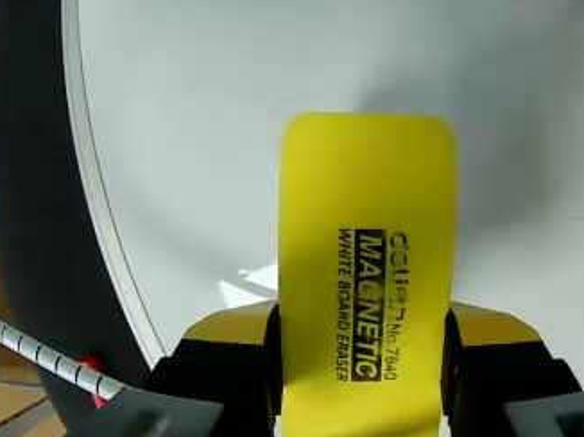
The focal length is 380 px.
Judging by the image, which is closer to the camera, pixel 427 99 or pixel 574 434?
pixel 574 434

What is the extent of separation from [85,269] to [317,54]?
0.655ft

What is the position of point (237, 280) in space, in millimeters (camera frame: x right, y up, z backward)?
(-29, -33, -197)

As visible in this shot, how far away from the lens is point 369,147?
3.72 inches

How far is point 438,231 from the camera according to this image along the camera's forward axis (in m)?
0.093

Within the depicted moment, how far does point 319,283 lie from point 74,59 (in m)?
0.230

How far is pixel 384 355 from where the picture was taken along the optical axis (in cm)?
9.3

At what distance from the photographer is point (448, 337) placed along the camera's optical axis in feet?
0.293

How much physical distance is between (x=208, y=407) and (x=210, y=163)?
0.148 meters

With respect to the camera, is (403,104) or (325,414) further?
(403,104)

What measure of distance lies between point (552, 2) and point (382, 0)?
98mm

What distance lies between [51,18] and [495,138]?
0.315m

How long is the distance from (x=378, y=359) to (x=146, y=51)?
0.202 meters

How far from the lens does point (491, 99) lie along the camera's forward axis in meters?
0.159

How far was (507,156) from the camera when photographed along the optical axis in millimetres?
160

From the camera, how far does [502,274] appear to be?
6.56 inches

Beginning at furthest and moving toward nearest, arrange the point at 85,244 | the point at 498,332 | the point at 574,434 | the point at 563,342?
the point at 85,244 > the point at 563,342 > the point at 498,332 > the point at 574,434

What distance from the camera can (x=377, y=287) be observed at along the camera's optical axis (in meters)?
0.093

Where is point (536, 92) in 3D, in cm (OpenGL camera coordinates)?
(12.2, 6.0, -15.3)

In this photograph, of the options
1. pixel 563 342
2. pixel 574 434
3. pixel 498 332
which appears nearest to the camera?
pixel 574 434

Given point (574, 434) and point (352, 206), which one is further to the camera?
point (352, 206)

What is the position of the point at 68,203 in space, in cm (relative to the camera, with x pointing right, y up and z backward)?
(-15.1, 0.3, -22.3)

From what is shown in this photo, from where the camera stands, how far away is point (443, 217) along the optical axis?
92 millimetres
